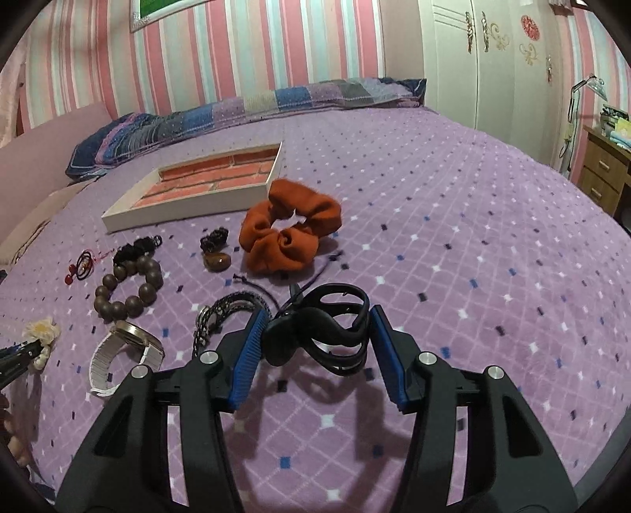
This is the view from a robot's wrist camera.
Dragging the white watch at (123, 332) to the right in the image: toward the centre or away from the centre? Answer in JSON. -> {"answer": "toward the centre"}
In a horizontally flipped copy of this image, which side of the orange scrunchie at (272, 250) would the white watch at (123, 332) be on, right or left? Answer in JSON. -> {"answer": "right"}
If the gripper ignored the item closer to the image's bottom edge, which of the orange scrunchie at (272, 250) or the white watch at (123, 332) would it pick? Answer in JSON. -> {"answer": "the orange scrunchie"}
